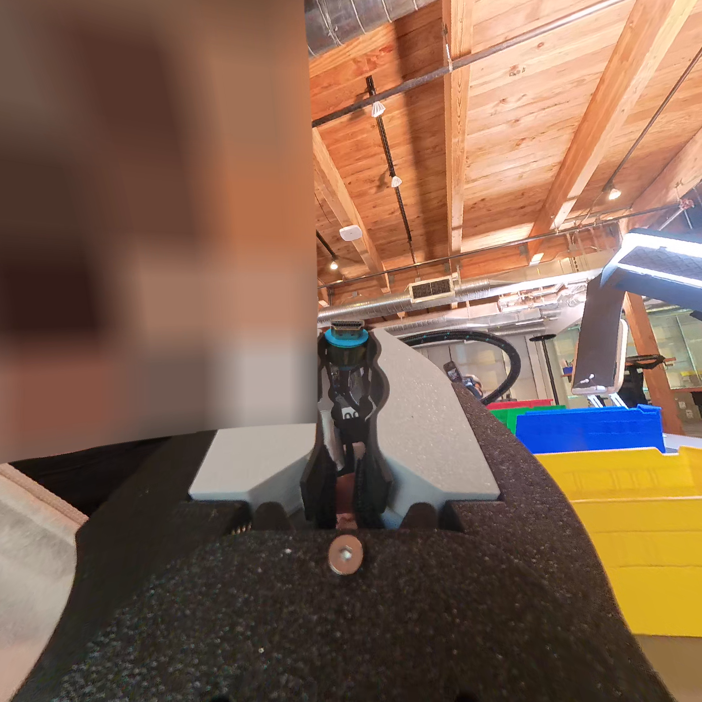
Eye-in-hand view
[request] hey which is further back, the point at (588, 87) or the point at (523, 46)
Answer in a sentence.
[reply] My answer is the point at (588, 87).
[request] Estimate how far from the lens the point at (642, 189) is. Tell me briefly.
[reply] Around 12.8 ft.
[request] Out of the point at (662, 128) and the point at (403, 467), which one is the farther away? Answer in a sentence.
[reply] The point at (662, 128) is farther.
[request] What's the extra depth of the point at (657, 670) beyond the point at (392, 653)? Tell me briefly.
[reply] 0.5 ft farther.
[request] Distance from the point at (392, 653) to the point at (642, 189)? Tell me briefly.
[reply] 19.3 ft or so.
